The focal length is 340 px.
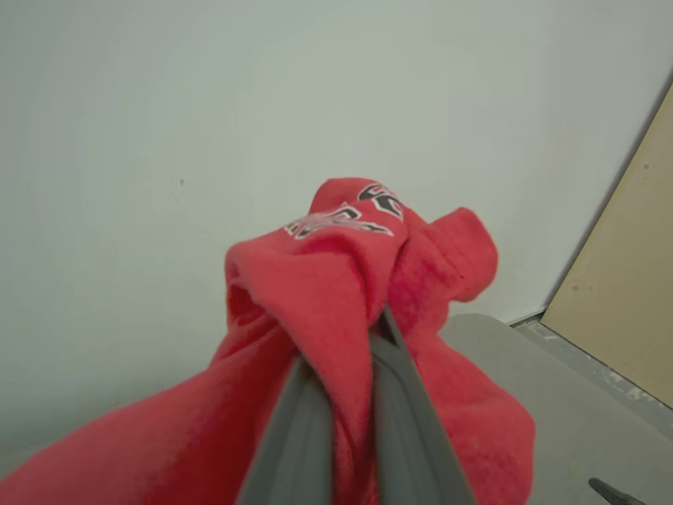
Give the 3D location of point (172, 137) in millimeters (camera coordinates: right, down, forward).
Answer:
(-197, -139, 418)

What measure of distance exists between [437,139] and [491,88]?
0.152 meters

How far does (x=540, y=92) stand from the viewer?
2.418ft

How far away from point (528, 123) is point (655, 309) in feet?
2.915

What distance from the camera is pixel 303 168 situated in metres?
0.521

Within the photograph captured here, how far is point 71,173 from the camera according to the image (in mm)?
379

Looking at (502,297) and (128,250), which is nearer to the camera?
(128,250)

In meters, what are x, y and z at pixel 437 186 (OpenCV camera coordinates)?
(0.202, -0.131, 0.685)

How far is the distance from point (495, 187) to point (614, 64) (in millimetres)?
485

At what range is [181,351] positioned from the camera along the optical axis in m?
0.531

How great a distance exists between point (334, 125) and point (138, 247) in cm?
32.1

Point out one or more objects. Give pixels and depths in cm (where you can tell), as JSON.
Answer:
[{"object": "grey counter", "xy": [561, 406], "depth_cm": 57.2}, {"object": "bunched red garment", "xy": [315, 280]}, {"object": "pale wall", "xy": [71, 140], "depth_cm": 36.9}]

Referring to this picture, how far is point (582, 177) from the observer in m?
0.980

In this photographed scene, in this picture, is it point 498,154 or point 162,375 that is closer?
point 162,375

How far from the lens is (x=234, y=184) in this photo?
0.478 metres

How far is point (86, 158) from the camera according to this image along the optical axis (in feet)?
1.252

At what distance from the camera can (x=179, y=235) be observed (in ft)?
1.525

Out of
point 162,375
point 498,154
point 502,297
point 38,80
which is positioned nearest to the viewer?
point 38,80
